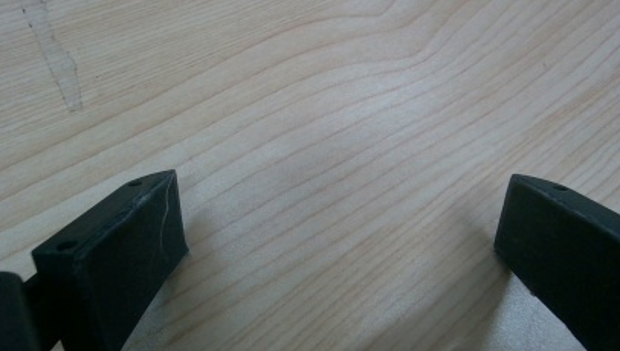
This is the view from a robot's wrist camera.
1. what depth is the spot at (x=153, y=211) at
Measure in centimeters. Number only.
7.3
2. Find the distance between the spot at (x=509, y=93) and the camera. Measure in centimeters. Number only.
12.3
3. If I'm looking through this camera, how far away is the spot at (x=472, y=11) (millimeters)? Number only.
140
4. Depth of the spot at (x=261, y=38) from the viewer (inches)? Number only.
5.2
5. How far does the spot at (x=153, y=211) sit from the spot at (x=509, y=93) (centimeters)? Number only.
12.6
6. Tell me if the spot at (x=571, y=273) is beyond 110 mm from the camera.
no
